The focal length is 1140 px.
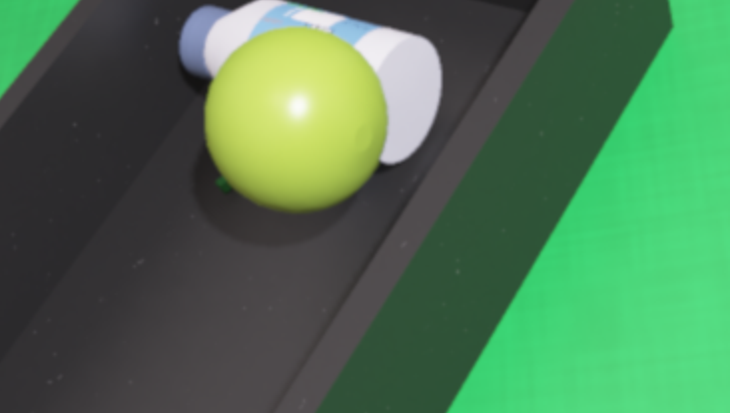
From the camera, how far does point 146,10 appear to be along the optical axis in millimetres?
488

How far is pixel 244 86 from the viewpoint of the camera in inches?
14.77

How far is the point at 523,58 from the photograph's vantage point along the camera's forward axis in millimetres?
376

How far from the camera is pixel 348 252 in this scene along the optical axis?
44.8 cm

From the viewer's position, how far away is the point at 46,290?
19.16 inches

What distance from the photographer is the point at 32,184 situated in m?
0.465

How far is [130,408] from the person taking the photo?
0.441m
